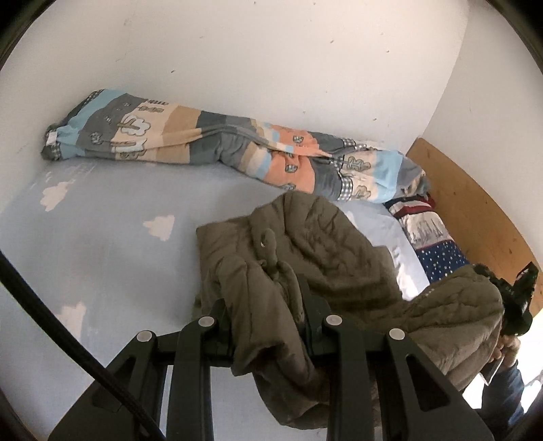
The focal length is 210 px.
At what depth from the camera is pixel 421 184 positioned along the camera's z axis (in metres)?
0.76

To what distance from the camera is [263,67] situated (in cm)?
81.5

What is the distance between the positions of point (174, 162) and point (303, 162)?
17.57 inches

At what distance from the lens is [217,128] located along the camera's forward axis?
0.61 m

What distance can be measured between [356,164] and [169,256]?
0.79m

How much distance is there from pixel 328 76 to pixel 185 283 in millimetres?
1127

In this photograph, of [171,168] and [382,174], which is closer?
[171,168]

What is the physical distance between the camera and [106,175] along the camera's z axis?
1.555 ft

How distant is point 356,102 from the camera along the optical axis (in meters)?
0.97

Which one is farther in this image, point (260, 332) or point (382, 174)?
point (382, 174)

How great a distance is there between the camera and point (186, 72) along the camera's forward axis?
2.519 feet

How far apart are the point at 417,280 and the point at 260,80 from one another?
3.660ft

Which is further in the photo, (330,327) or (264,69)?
(264,69)

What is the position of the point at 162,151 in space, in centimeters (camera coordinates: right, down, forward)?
(-33.9, -23.8, 56.9)

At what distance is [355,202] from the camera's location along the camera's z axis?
0.83 meters

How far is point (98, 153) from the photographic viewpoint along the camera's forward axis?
48.4 centimetres

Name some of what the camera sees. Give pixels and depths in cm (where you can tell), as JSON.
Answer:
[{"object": "rolled patchwork blanket", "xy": [217, 146], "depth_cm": 63.0}, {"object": "olive-green quilted jacket", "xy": [339, 258], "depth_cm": 39.2}, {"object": "wooden headboard", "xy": [474, 209]}, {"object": "light blue bed sheet", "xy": [112, 265], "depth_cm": 31.7}]

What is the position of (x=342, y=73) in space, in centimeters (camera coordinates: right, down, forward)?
(38.6, -81.6, 84.8)
